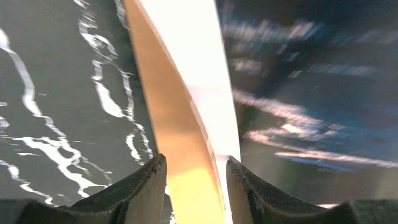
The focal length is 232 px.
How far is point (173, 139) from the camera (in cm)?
16.6
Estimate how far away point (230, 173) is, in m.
0.126
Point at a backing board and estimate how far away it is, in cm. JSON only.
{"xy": [190, 203], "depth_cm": 20.7}
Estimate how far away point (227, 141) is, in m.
0.176
